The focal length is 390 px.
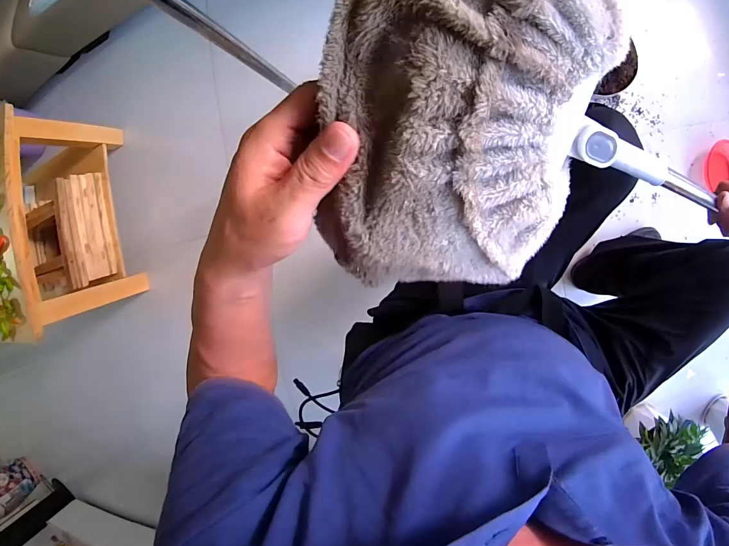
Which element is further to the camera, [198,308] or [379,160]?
[198,308]

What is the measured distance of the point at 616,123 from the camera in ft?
1.284

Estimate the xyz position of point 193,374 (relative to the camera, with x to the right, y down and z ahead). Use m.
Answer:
(-0.163, 0.101, 0.343)

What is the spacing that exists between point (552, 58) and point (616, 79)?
770 mm

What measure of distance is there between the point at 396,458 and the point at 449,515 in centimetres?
5.8

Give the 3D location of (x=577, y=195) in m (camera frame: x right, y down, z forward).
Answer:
(0.227, -0.079, 0.369)

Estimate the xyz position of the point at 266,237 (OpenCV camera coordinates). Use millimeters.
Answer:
(-55, -19, 212)

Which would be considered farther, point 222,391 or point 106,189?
point 106,189

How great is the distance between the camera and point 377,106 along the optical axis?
0.623 feet

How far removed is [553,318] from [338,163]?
1.238 ft

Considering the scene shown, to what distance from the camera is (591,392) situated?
1.041ft

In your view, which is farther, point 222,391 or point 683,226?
point 683,226

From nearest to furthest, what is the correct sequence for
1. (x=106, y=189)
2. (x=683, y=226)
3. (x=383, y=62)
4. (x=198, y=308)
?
(x=383, y=62) → (x=198, y=308) → (x=683, y=226) → (x=106, y=189)

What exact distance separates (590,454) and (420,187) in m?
0.228

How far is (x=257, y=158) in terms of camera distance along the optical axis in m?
0.207

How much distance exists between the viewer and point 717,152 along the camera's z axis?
2.047 feet

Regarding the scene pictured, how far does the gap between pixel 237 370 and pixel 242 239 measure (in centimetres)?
16.5

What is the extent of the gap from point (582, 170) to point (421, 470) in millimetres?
313

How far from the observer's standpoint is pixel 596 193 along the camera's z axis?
14.77 inches

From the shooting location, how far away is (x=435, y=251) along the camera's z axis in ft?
0.775

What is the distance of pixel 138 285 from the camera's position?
953mm

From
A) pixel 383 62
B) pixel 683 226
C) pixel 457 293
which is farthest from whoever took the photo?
pixel 683 226

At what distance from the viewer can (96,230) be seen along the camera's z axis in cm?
93.9
